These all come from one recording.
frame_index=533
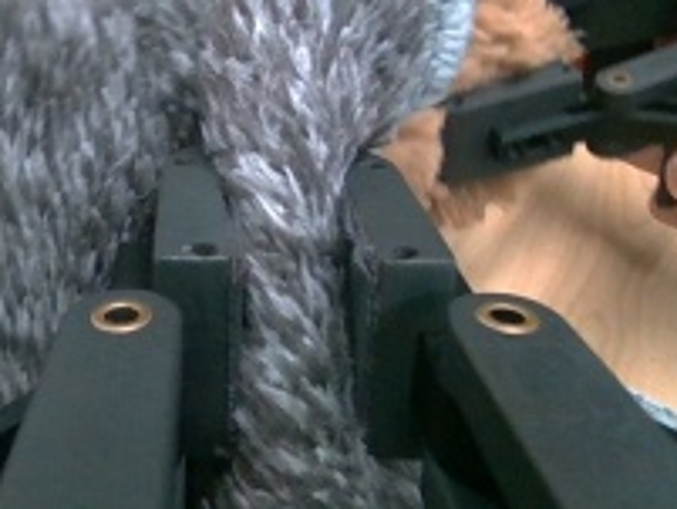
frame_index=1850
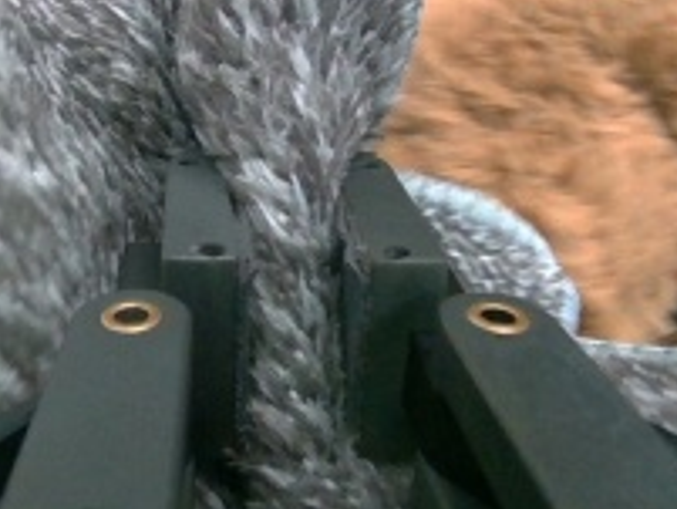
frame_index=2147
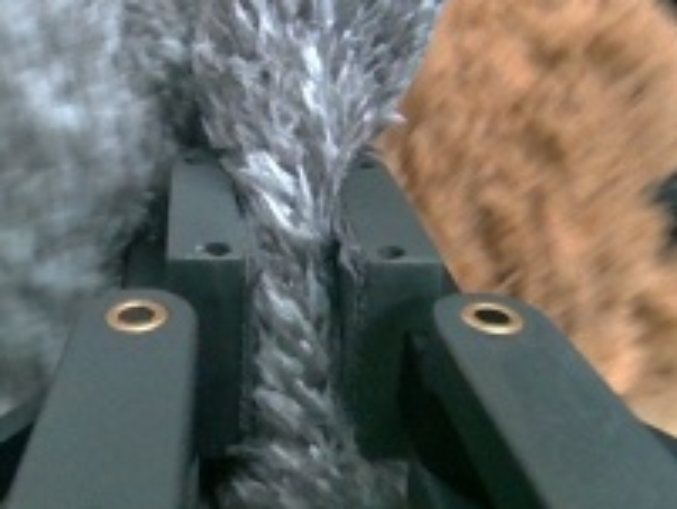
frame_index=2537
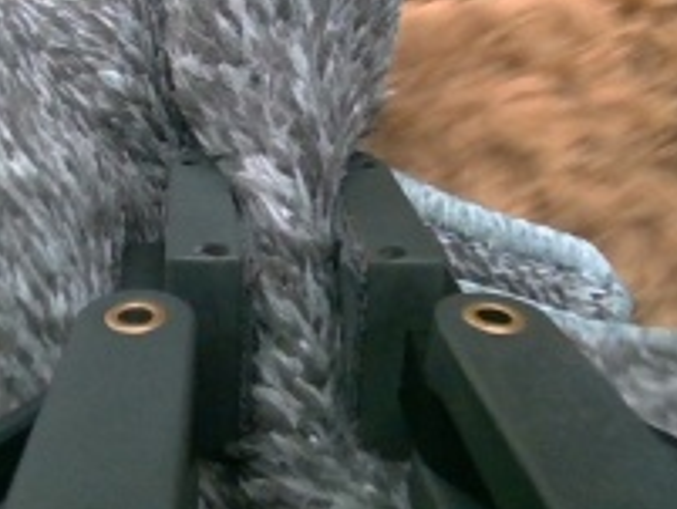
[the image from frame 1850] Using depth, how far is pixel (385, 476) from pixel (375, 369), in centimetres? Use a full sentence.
The distance of pixel (385, 476) from pixel (375, 369) is about 1.4 centimeters.
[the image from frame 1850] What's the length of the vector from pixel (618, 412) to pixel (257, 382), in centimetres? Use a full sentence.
Going straight from pixel (618, 412) to pixel (257, 382) covers 3.9 centimeters.
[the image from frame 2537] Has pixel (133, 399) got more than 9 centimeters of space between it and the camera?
No
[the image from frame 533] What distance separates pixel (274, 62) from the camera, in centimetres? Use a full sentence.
The z-distance from the camera to pixel (274, 62) is 10.0 centimeters.
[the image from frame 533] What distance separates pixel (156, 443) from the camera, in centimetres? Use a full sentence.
The estimated depth of pixel (156, 443) from the camera is 6.0 centimeters.
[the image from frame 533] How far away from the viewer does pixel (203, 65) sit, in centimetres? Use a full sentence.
Along the camera's viewing axis, pixel (203, 65) is 10.7 centimeters out.
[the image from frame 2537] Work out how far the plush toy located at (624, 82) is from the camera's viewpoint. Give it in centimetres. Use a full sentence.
The plush toy located at (624, 82) sits 16.6 centimeters from the camera.
